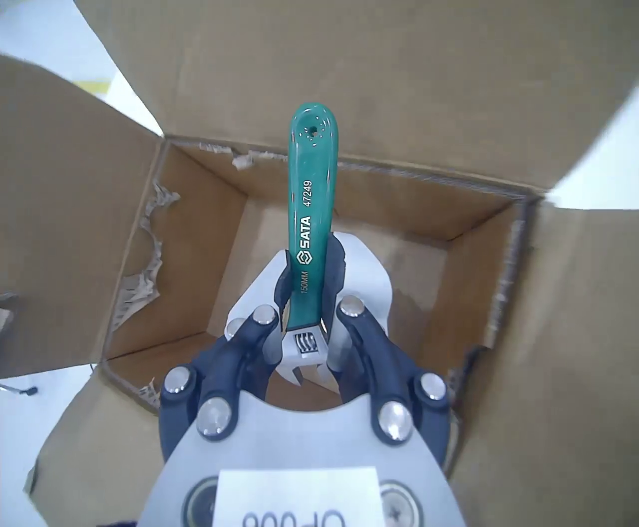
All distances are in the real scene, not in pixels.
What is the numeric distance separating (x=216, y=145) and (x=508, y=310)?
0.238 metres

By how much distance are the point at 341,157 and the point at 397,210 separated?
0.085 metres

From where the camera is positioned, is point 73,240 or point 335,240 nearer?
point 335,240

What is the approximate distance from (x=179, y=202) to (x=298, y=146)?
206 millimetres

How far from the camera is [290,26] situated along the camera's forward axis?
0.105 meters

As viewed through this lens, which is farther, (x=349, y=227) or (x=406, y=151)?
(x=349, y=227)

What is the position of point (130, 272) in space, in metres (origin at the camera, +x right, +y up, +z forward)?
(-0.180, -0.021, 0.228)

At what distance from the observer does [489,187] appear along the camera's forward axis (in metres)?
0.136

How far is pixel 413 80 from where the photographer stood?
10.6 cm

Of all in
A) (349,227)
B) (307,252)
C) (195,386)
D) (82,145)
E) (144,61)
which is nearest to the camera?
(195,386)

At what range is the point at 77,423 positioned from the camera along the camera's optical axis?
0.605 ft

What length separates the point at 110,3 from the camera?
118 mm

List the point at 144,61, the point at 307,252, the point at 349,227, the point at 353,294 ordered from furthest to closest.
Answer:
the point at 349,227, the point at 144,61, the point at 307,252, the point at 353,294

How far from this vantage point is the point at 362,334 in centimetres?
7.8

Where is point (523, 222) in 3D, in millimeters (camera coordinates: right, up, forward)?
(123, 16, 134)

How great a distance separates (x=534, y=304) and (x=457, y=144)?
3.66 inches

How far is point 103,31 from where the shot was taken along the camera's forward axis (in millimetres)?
137

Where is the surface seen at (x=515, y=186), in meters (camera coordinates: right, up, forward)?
(0.113, 0.036, 0.129)

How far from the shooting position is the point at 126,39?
0.138 m

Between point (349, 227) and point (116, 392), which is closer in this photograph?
point (116, 392)

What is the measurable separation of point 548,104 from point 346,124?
0.308 ft

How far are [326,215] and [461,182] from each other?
0.089 metres

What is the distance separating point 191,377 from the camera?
0.226ft
